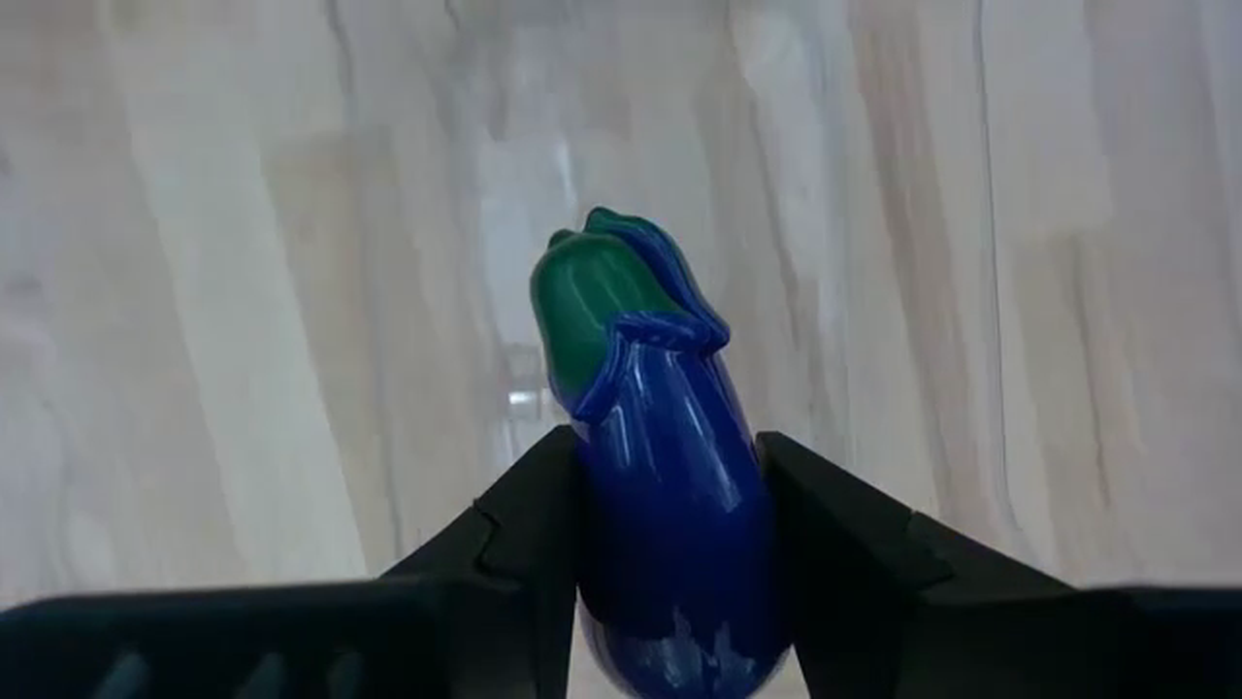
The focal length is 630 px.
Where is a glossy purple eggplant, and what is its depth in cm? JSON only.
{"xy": [687, 633], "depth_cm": 8.6}
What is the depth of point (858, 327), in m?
0.256
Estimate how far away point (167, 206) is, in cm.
24.2
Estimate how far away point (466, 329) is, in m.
0.250
